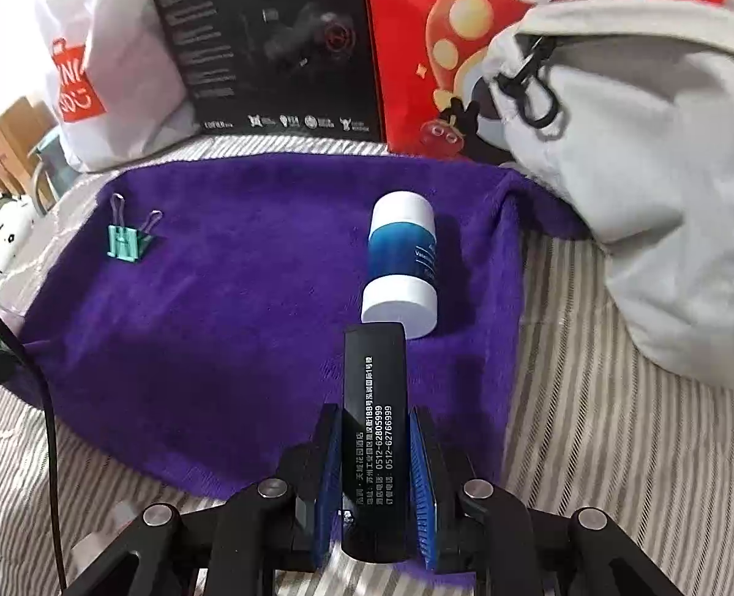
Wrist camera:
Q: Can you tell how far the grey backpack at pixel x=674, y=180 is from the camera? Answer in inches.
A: About 4.3in from the camera.
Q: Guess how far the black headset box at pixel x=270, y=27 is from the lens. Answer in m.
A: Close to 0.236m.
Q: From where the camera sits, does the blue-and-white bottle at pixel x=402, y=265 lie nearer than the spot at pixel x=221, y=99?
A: Yep
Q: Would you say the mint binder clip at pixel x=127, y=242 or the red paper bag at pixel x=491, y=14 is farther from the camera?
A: The more distant is the mint binder clip.
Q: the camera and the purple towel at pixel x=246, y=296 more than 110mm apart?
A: Yep
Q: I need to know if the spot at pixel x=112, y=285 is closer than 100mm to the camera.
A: Nope
